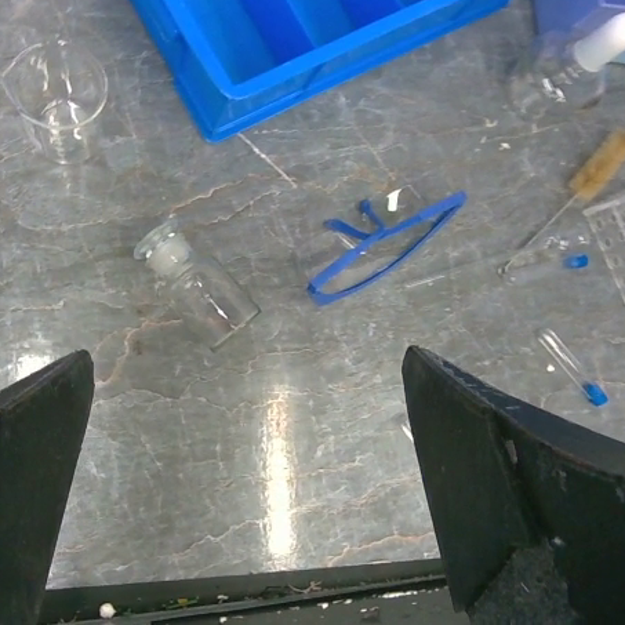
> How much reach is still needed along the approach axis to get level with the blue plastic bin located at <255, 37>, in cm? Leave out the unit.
35.3
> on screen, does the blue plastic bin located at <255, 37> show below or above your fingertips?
Above.
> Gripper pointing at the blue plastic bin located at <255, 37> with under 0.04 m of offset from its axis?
No.
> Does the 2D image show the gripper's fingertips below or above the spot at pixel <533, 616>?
Above.
